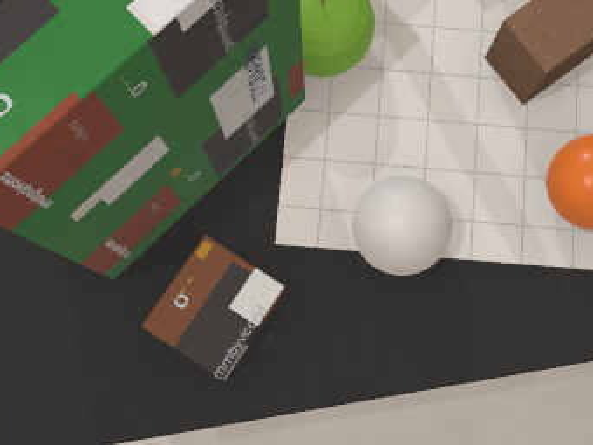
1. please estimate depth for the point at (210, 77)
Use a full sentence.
Relative to the camera, the point at (210, 77) sits at a depth of 48.9 centimeters.
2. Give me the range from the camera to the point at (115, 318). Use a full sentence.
The point at (115, 318) appears at a camera distance of 65.9 centimeters.
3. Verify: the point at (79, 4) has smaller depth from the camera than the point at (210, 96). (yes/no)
Yes.
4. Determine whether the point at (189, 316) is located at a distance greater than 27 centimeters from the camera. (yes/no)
Yes.
